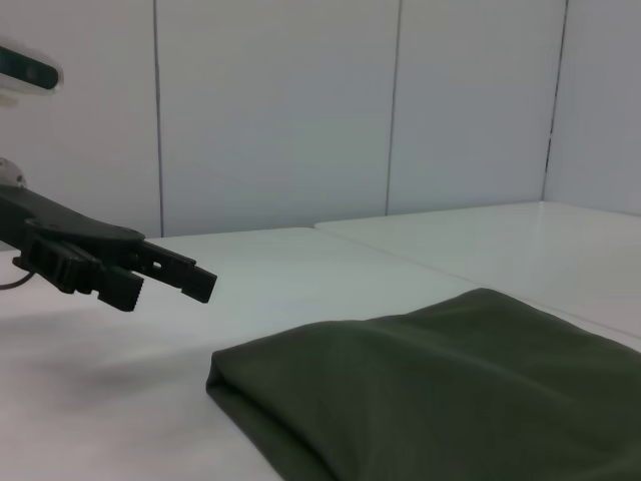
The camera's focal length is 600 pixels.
Operator: Estimate the distance from the camera to the spot at x=53, y=310.
(A) 186.8 cm (B) 53.0 cm (C) 99.5 cm
Robot: (B)
Operator: Need depth of the spot at x=513, y=405 from the camera.
(A) 36.8 cm (B) 21.5 cm
Robot: (A)
Operator: I need the actual distance from the spot at x=53, y=310 to the spot at x=513, y=405, not the on-screen one.
(A) 72.4 cm (B) 38.6 cm
Robot: (B)
Operator: Let me know the depth of the spot at x=552, y=334.
(A) 49.6 cm (B) 28.4 cm
Robot: (A)
Operator: which is deeper the spot at x=396, y=55 or the spot at x=84, y=400
(A) the spot at x=396, y=55 (B) the spot at x=84, y=400
Robot: (A)
Operator: Along the viewing direction, how far away is the spot at x=517, y=403?
(A) 18.1 cm (B) 75.7 cm (C) 37.1 cm
Robot: (C)
Operator: Guess how far the spot at x=483, y=102 is from the lens.
(A) 158.3 cm (B) 315.8 cm (C) 112.1 cm (D) 223.6 cm
Robot: (C)
